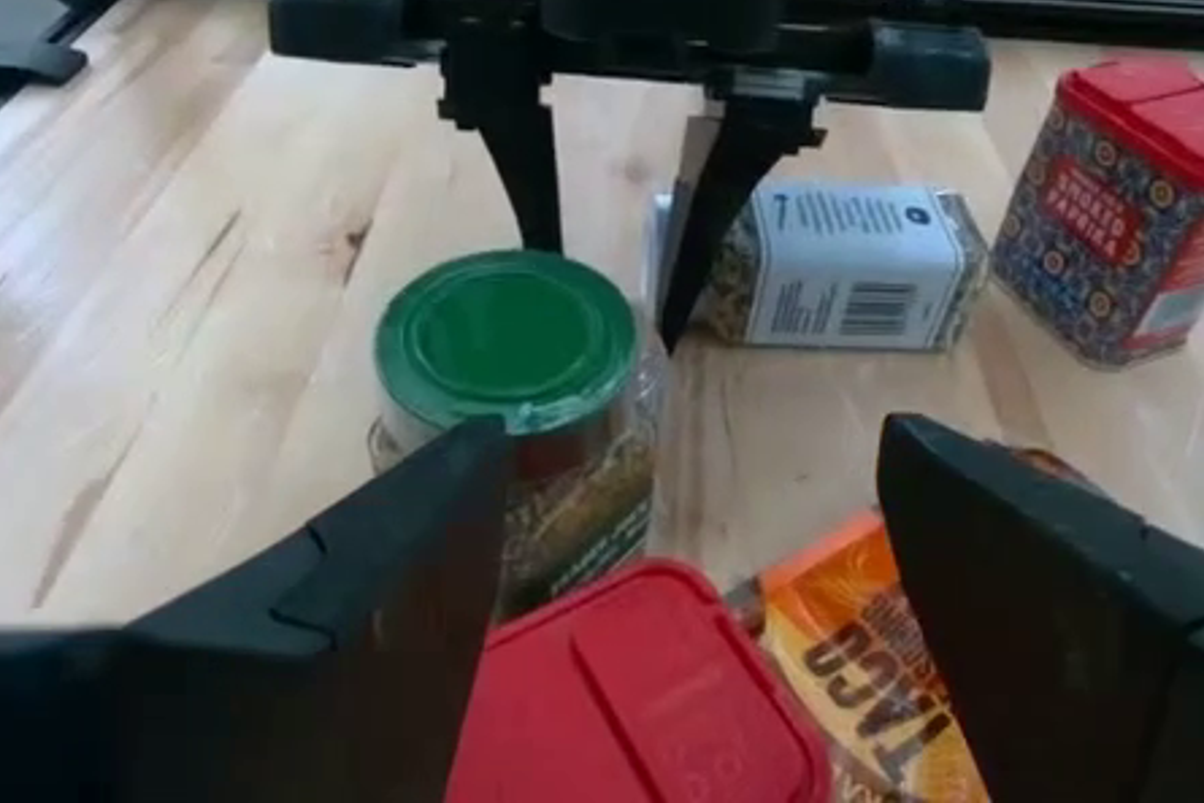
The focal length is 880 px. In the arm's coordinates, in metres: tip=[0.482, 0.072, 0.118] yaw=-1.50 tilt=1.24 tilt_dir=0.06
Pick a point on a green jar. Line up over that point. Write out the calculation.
Green jar: at (507, 358)
Spot straight below the gripper: (676, 638)
Error right in the image ≈ -0.028 m
Error up in the image ≈ 0.034 m
Image right, in the arm's axes = (cos(yaw), sin(yaw)) = (cos(-1.50), sin(-1.50)) = (0.071, -0.997)
Image up, in the arm's axes = (-sin(yaw), cos(yaw)) = (0.997, 0.071)
Move = error right · image right + error up · image up = -0.028 · (0.071, -0.997) + 0.034 · (0.997, 0.071) = (0.032, 0.030) m
New position = tip + move = (0.482, 0.072) + (0.032, 0.030) = (0.514, 0.102) m
Length of the move = √(0.032² + 0.030²) = 0.044 m
Lined up before the move (within 0.02 m)? 0.044 ≥ 0.02, so no
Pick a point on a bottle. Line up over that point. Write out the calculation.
Bottle: at (837, 266)
Spot straight below the gripper: (676, 638)
Error right in the image ≈ 0.061 m
Error up in the image ≈ 0.148 m
Image right, in the arm's axes = (cos(yaw), sin(yaw)) = (cos(-1.50), sin(-1.50)) = (0.071, -0.997)
Image up, in the arm's axes = (-sin(yaw), cos(yaw)) = (0.997, 0.071)
Move = error right · image right + error up · image up = 0.061 · (0.071, -0.997) + 0.148 · (0.997, 0.071) = (0.152, -0.050) m
New position = tip + move = (0.482, 0.072) + (0.152, -0.050) = (0.634, 0.022) m
Length of the move = √(0.152² + (-0.050)²) = 0.160 m
Lined up before the move (within 0.02 m)? 0.160 ≥ 0.02, so no
